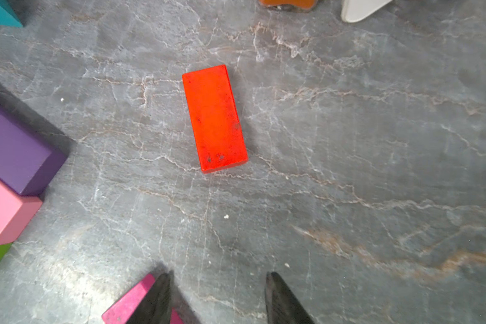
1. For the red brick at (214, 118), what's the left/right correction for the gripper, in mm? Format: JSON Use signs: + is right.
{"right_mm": -4}
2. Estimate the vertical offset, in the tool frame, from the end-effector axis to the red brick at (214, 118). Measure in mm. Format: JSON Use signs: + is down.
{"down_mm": -52}
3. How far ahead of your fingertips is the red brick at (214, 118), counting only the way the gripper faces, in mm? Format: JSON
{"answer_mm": 67}
